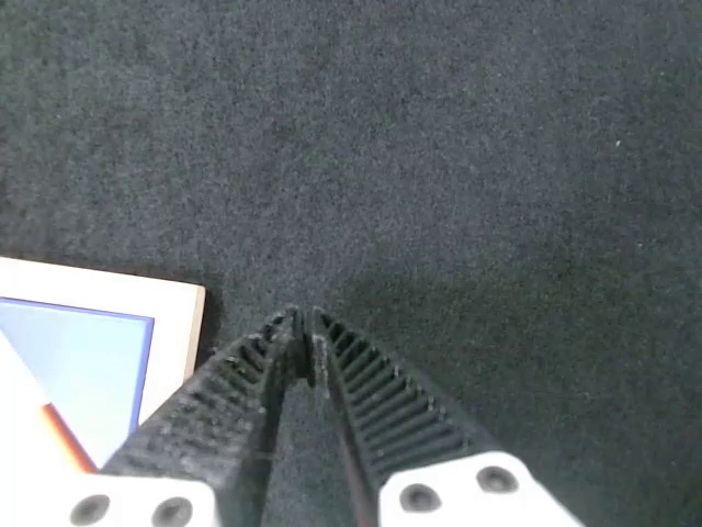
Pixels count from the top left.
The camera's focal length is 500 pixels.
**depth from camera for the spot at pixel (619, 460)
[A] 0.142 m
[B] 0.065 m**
A

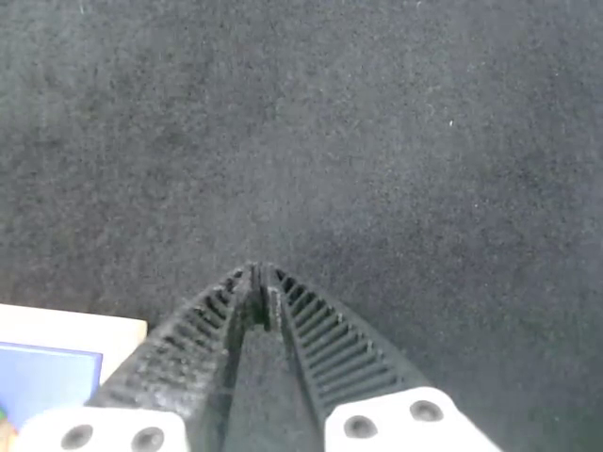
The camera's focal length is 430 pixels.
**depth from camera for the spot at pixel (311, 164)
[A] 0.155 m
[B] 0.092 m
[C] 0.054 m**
A

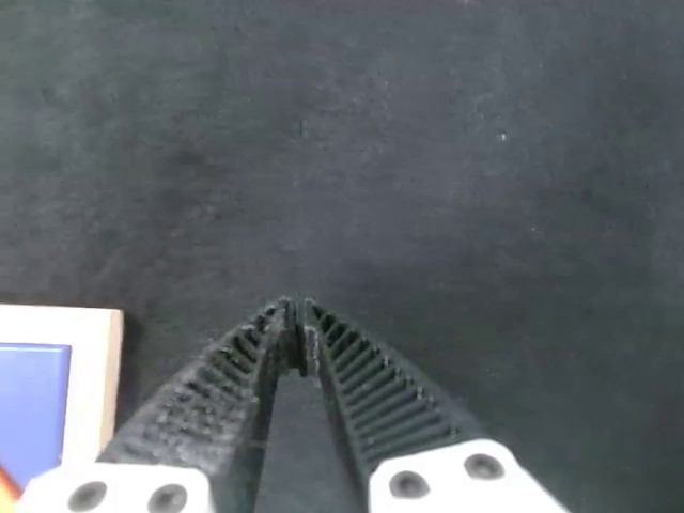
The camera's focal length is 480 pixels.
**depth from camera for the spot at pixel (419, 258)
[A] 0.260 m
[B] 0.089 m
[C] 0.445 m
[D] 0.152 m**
D

